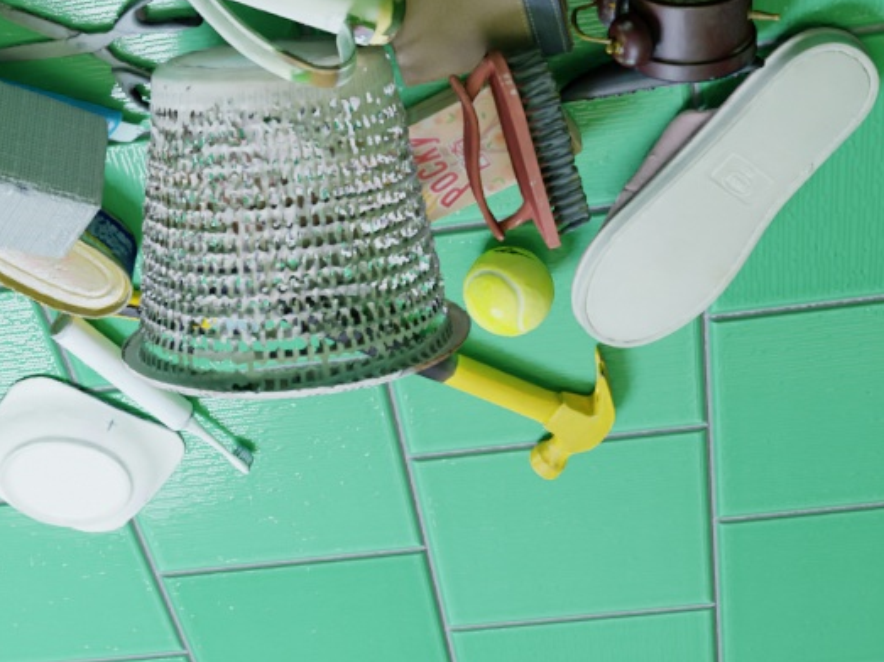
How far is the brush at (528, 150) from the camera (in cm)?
100.9
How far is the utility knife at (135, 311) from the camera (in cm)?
118.9
